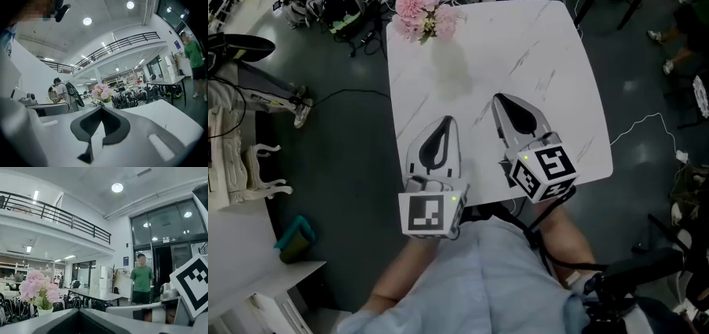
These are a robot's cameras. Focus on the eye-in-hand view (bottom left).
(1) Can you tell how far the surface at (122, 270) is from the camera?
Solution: Around 442.6cm.
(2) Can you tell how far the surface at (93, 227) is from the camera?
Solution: Around 459.9cm.
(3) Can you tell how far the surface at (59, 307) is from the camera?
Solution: Around 148.5cm.
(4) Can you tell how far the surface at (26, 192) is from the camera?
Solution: Around 352.2cm.
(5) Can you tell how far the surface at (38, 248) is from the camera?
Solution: Around 395.3cm.
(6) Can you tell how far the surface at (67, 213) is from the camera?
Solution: Around 340.8cm.
